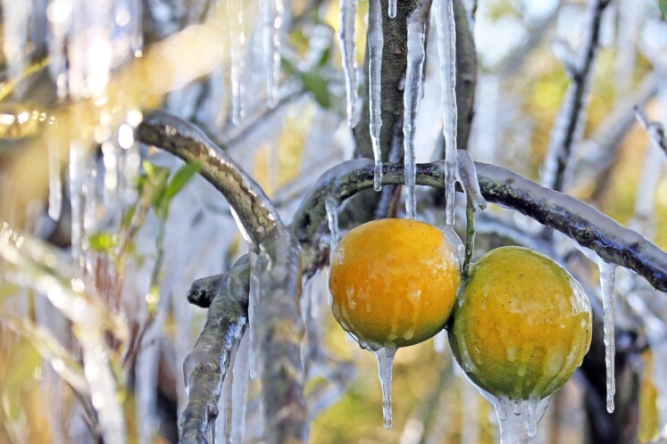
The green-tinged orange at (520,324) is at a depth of 71.6 centimetres.
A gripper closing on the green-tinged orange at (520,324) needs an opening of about 7.2 centimetres.
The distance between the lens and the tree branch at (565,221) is 71.5 centimetres.
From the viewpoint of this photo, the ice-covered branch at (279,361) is 54.4 centimetres away.
